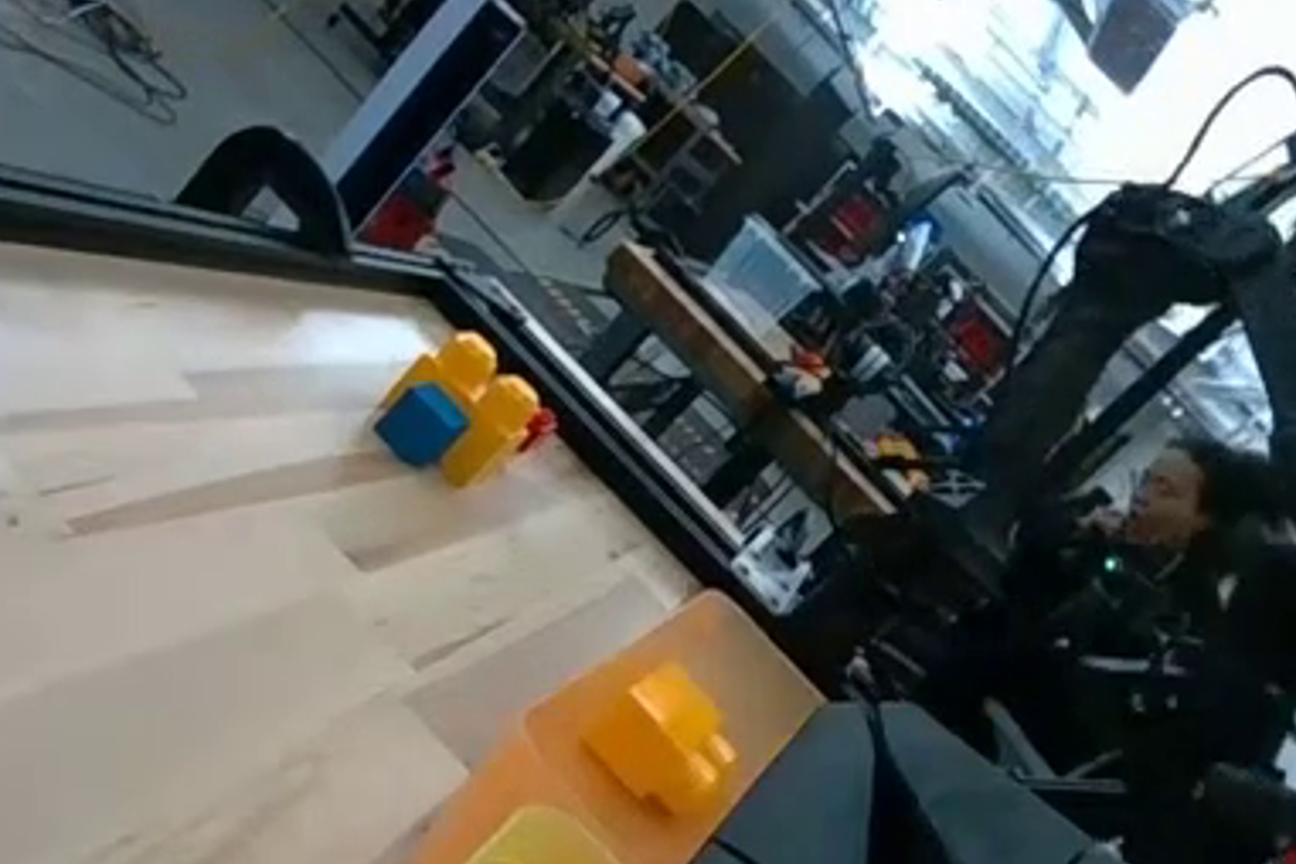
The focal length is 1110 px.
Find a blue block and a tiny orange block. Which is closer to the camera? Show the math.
Blue block: pixel (423, 423), depth ~ 54.6 cm
Tiny orange block: pixel (658, 743), depth ~ 47.7 cm
Comparison: 47.7 < 54.6
Closer: tiny orange block
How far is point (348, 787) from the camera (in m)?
0.35
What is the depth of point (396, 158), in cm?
275.2
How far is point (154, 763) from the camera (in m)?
0.30
